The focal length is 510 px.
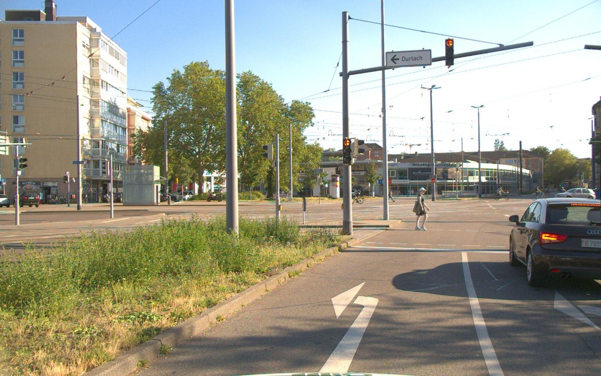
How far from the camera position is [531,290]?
7.84 m

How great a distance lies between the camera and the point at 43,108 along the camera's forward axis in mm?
66077

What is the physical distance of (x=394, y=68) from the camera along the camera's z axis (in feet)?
55.5

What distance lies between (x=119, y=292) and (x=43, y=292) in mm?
1018

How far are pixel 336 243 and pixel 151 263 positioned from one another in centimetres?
601

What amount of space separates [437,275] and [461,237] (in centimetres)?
818

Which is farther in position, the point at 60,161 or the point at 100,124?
the point at 100,124

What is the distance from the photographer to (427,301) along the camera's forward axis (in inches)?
278

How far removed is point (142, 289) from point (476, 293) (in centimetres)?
490

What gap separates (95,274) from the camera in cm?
794

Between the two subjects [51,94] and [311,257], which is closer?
[311,257]

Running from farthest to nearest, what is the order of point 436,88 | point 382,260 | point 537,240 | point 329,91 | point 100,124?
point 100,124 > point 436,88 > point 329,91 > point 382,260 > point 537,240

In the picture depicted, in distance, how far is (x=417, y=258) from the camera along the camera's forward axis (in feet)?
37.1

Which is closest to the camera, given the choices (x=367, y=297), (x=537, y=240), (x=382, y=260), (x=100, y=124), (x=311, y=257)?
(x=367, y=297)

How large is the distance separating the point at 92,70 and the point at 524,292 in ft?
242

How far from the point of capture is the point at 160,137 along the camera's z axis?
74738 mm

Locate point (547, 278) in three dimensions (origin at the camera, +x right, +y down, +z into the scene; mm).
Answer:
(4045, 1493, 8466)

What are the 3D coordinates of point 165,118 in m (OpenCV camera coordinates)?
(-20.55, -9.29, 74.33)

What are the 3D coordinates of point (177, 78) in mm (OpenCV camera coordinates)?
(-19301, -15253, 76008)

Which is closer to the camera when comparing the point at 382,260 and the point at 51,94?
the point at 382,260

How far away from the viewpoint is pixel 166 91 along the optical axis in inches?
3024

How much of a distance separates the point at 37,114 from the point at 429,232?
6310 cm

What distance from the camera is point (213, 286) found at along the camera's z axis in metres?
7.48
